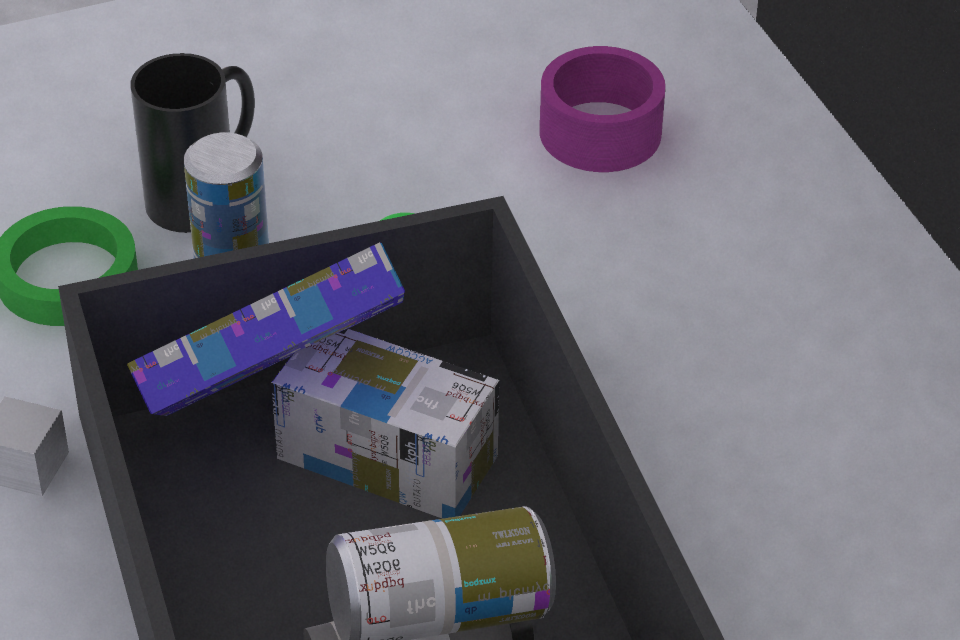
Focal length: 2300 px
Question: I need the actual distance from the box seen at column 267, row 331 to the block seen at column 30, row 445, not the on-screen one. I need it in metres.
Answer: 0.19

Question: Estimate the camera's range to the block seen at column 30, row 445. I need it in metres.
Answer: 1.48

Question: In the actual world, the spot at column 280, row 149 is how far from the spot at column 348, row 514? I need it in metres.
Answer: 0.38

Question: camera distance: the spot at column 923, row 172 less than the spot at column 134, row 469? Write 1 for yes and 0 for no.
Answer: 0

Question: hey which is further back, the spot at column 163, row 45 or the box seen at column 267, row 331
Answer: spot at column 163, row 45

